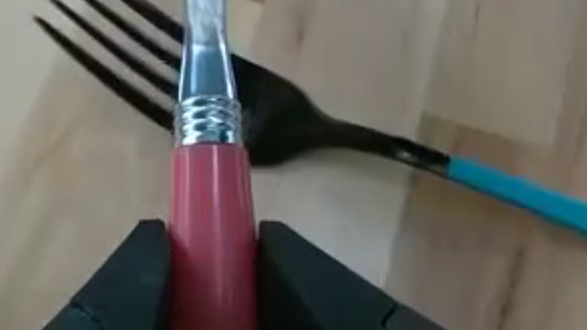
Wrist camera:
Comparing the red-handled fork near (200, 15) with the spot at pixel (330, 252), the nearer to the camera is the red-handled fork near (200, 15).
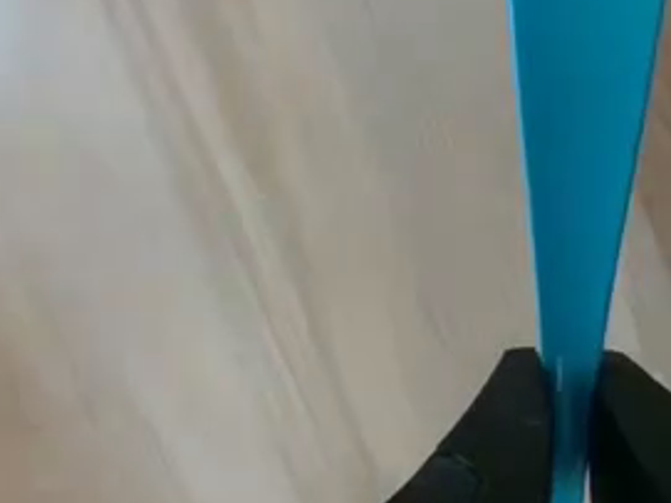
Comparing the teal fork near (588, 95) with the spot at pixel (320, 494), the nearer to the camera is the teal fork near (588, 95).
